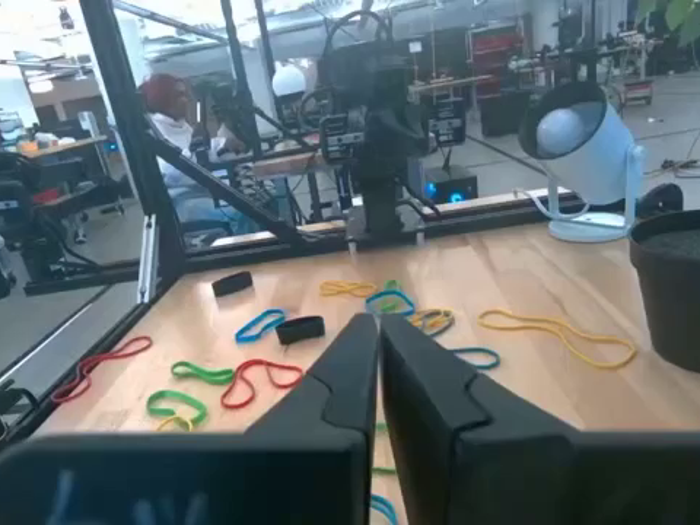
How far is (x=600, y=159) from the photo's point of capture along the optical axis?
1.987 feet

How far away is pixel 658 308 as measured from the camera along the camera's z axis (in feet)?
1.218

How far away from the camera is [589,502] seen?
0.037 m

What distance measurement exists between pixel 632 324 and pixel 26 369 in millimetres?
2440

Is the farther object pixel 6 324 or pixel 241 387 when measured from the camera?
pixel 6 324

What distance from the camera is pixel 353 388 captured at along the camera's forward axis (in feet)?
0.222

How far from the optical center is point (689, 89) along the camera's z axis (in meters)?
3.904

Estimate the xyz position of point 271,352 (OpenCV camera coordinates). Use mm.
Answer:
(-82, 94, 498)

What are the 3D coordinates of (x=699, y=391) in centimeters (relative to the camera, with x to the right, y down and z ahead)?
(25.1, 9.3, 34.8)

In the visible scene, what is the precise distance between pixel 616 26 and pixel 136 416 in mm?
4666

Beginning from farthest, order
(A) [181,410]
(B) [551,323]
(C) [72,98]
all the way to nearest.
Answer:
1. (C) [72,98]
2. (B) [551,323]
3. (A) [181,410]

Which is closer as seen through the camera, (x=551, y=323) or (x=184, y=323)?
(x=551, y=323)

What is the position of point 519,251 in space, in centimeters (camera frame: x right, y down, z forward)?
(22.9, -1.5, 64.9)

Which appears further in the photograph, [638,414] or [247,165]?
[247,165]

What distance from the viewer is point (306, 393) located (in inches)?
2.60

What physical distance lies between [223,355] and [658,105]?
4.434m

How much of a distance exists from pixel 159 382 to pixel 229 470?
0.490m

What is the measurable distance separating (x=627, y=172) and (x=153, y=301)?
0.670 m

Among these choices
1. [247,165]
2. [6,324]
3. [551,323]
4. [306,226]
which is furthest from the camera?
[6,324]

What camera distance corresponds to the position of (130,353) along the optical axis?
544 millimetres

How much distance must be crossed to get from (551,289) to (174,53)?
2.591 m

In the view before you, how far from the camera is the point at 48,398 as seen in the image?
0.471m

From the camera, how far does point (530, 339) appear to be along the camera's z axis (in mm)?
447
